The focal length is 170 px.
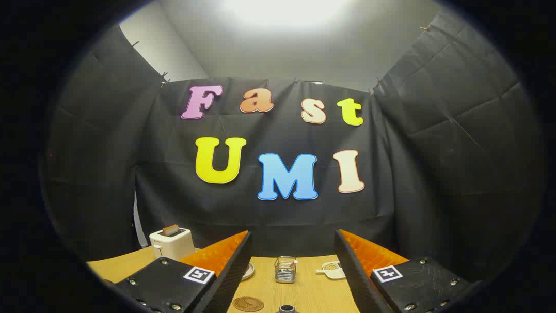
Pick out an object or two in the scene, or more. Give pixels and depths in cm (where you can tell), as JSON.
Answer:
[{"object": "wooden table", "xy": [317, 299]}, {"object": "round brown coaster", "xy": [248, 304]}, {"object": "small white dish", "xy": [331, 268], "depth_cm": 49.2}, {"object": "clear glass cup", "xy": [285, 268]}, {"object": "white toaster", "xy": [171, 243], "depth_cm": 46.5}]

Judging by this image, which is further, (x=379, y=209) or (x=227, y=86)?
(x=227, y=86)

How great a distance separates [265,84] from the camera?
1.170m

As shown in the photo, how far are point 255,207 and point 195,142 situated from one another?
0.605 m

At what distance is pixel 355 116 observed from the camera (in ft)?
3.412

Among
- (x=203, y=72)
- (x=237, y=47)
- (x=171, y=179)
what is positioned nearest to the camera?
(x=171, y=179)

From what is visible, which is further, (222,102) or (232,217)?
(222,102)

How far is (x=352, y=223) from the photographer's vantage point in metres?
0.774

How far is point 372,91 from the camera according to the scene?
111.7 centimetres

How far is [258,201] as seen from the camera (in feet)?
2.835

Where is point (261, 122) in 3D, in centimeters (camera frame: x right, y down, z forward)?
(-10.3, -24.7, 104.0)

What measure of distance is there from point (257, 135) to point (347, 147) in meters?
0.549

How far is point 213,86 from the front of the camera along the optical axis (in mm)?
1176

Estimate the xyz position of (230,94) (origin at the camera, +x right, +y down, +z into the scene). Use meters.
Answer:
(-0.359, -0.528, 1.142)

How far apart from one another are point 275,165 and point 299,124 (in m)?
0.333

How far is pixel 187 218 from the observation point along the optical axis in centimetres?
83.9

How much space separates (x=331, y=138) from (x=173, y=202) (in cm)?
107.8

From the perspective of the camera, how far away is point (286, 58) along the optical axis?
206.6cm
